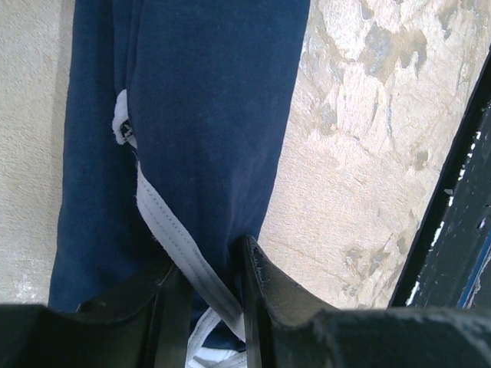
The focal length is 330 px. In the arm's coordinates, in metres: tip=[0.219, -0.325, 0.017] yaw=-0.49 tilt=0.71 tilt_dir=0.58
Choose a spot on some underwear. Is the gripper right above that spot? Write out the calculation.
Underwear: pixel (212, 92)
Going straight down, the gripper lands at: (211, 232)
Gap right in the image: about -0.011 m
Gap up in the image: about 0.062 m
Image right, in the arm's axes = (cos(yaw), sin(yaw)) = (cos(-0.49), sin(-0.49)) = (0.882, -0.471)
Image up, in the arm's axes = (-sin(yaw), cos(yaw)) = (0.471, 0.882)
Move = gap right * image right + gap up * image up = -0.011 * (0.882, -0.471) + 0.062 * (0.471, 0.882) = (0.019, 0.060) m
Goal = tip + move = (0.219, -0.325) + (0.019, 0.060) = (0.238, -0.265) m
Distance to move = sqrt(0.019^2 + 0.060^2) = 0.063 m
Lined up (within 0.02 m)? 0.063 >= 0.02, so no
